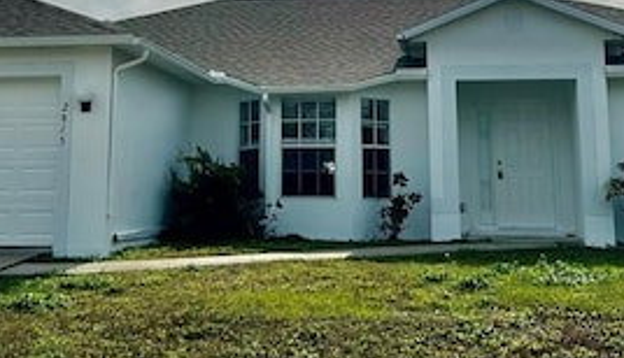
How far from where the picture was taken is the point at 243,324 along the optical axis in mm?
5903

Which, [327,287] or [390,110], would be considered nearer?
[327,287]

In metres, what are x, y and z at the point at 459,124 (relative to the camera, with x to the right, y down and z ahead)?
(2.62, -1.00, 13.26)

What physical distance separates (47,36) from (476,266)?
20.8ft

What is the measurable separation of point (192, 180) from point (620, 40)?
291 inches

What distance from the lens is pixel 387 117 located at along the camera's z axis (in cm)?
1312

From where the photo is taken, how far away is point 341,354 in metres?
5.19

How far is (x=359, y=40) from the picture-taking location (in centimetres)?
1506

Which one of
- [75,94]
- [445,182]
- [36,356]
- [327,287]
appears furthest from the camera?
[445,182]

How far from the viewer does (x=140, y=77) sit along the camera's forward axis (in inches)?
443

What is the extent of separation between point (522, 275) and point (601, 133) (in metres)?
4.97

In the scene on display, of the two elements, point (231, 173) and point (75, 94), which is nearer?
point (75, 94)

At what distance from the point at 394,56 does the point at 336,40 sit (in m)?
1.70

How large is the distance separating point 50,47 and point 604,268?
7638mm

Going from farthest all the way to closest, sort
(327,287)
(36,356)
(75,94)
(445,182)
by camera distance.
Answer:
(445,182) → (75,94) → (327,287) → (36,356)

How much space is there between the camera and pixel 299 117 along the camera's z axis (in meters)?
13.2

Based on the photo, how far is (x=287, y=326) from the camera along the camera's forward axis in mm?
5817

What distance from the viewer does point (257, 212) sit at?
1278 centimetres

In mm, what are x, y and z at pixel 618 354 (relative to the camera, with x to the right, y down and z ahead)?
(2003, 1138, 5032)

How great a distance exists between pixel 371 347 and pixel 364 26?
11.5 meters

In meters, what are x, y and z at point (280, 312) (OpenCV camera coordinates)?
(-0.26, 1.09, 6.25)

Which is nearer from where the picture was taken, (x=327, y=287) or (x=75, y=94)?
(x=327, y=287)

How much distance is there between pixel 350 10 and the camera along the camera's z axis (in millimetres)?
16946
